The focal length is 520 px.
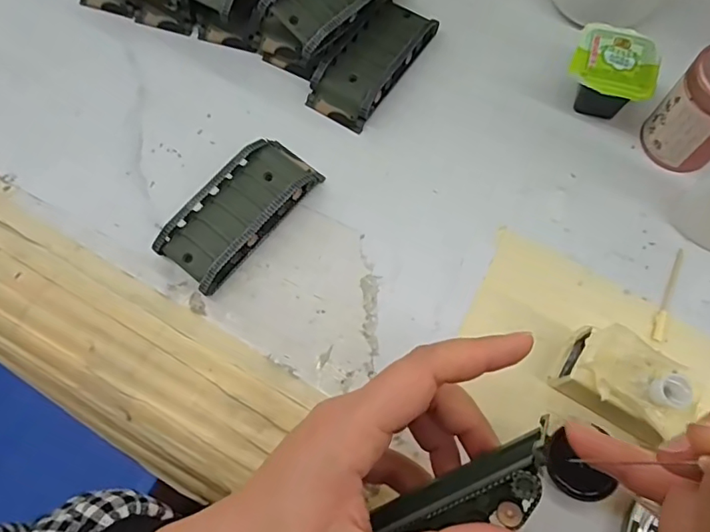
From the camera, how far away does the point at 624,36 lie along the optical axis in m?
0.302

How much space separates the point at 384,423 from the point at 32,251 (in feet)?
0.798

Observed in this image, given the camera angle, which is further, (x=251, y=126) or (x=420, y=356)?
(x=251, y=126)

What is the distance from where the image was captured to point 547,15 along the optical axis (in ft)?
1.183

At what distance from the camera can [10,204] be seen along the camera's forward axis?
32.4cm

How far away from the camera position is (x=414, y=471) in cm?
23.2

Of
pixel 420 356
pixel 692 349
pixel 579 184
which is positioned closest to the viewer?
pixel 420 356

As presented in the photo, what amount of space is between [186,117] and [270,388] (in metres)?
0.184

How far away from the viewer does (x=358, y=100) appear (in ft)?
1.073

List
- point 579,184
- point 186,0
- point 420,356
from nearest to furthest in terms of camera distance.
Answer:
1. point 420,356
2. point 579,184
3. point 186,0

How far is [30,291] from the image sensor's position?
0.979ft

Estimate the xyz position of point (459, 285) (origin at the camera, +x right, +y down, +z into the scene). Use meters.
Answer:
(0.060, 0.011, 0.294)

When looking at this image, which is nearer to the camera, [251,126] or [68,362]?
[68,362]

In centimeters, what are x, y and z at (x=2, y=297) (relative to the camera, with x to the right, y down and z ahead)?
(-19.5, 1.7, 29.7)

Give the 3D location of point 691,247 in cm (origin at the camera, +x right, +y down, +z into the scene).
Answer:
(19.7, -1.1, 29.6)

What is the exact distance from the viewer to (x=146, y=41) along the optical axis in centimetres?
36.7

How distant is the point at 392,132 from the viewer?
333 millimetres

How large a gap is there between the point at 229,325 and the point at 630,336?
20.9 cm

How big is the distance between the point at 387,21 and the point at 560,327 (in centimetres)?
22.8

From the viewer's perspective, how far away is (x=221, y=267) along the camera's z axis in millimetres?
291

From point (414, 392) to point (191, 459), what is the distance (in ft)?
0.450

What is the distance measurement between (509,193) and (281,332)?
0.159m

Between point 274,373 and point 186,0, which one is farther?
point 186,0
